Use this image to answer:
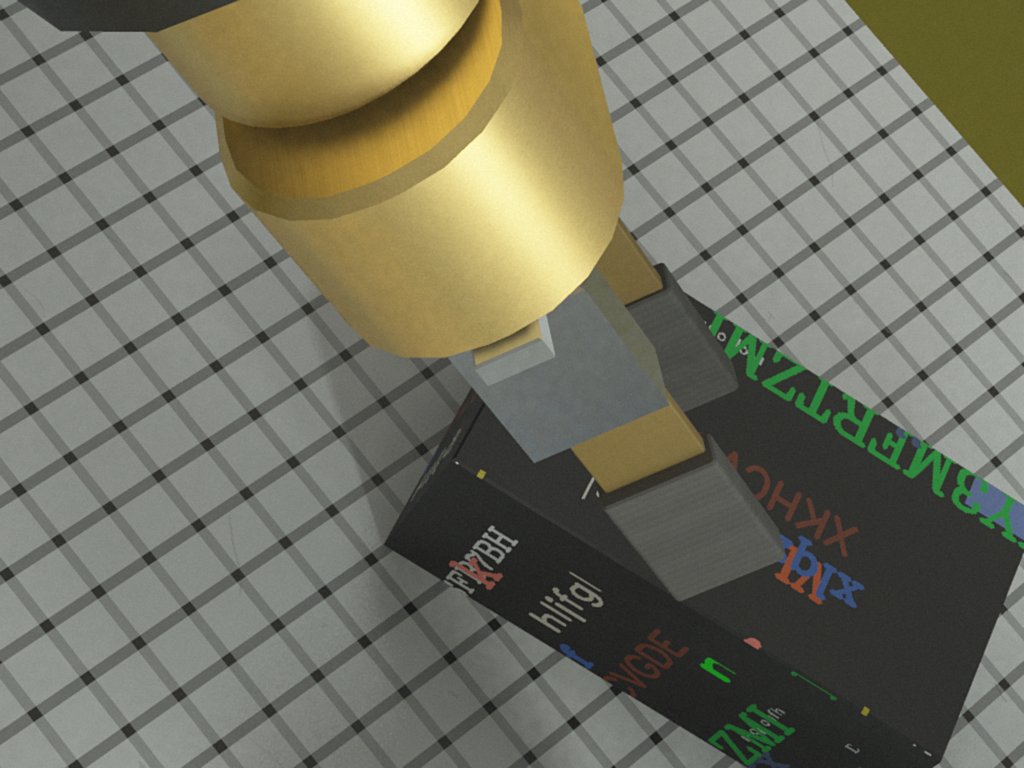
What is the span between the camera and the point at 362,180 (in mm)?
436

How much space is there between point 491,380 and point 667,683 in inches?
14.39

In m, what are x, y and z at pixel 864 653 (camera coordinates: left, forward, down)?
(-0.100, 0.797, 0.076)

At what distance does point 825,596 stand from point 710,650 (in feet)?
0.12

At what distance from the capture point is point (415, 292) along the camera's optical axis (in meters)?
0.45

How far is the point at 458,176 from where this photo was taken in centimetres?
43.6

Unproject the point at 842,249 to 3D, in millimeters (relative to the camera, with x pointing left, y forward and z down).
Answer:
(-110, 939, -45)

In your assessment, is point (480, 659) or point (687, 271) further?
point (687, 271)

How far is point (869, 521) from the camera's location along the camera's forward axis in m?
0.82

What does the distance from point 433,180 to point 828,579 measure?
1.288ft

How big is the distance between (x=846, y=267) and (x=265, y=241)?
0.659ft

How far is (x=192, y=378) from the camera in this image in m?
0.83

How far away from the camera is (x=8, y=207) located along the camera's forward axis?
2.738ft

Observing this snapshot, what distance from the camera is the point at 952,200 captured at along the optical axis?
0.96 metres

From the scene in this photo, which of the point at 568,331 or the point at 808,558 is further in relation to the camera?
the point at 808,558

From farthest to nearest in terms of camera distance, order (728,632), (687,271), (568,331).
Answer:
1. (687,271)
2. (728,632)
3. (568,331)

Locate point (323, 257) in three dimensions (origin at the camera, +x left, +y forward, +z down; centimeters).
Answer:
(3.0, 44.9, -2.0)

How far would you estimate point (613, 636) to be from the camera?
0.81m

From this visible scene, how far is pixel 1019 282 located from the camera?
95.9cm

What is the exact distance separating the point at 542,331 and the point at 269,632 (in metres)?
0.35

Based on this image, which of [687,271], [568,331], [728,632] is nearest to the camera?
[568,331]

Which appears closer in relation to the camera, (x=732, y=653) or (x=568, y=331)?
(x=568, y=331)

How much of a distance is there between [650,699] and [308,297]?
160 millimetres
